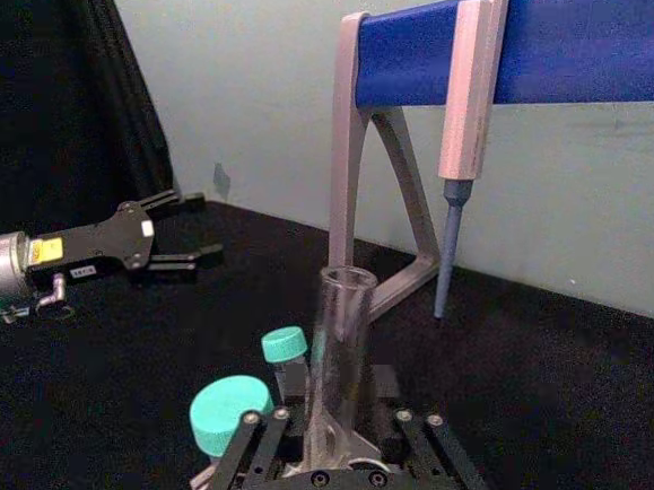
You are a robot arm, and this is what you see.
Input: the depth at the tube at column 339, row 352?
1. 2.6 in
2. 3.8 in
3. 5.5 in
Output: 3
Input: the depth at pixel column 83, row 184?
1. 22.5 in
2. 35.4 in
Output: 2
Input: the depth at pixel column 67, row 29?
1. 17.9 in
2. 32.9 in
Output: 2
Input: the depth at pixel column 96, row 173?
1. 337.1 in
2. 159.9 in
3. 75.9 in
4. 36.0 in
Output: 4
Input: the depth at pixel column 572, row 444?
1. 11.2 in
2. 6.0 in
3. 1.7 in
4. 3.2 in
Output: 1
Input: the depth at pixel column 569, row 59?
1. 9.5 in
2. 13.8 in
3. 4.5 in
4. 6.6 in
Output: 1
